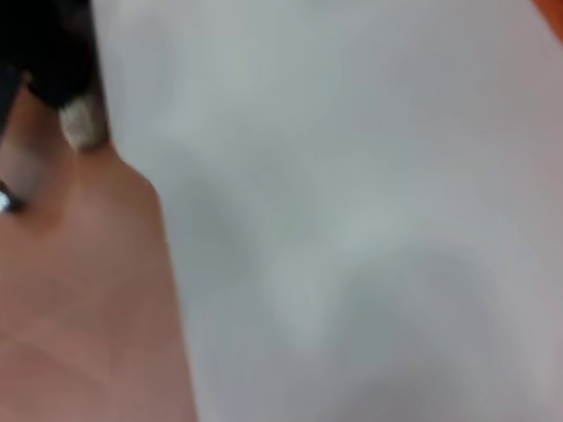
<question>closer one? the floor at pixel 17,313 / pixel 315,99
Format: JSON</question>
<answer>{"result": "pixel 315,99"}</answer>
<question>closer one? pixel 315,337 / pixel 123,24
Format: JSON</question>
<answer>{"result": "pixel 315,337"}</answer>
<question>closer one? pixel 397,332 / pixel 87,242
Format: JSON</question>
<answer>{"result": "pixel 397,332"}</answer>
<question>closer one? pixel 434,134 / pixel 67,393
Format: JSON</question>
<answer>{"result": "pixel 434,134"}</answer>
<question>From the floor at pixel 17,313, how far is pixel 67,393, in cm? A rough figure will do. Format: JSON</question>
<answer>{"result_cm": 26}</answer>
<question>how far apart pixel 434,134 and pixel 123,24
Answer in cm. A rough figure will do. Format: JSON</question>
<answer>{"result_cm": 24}</answer>
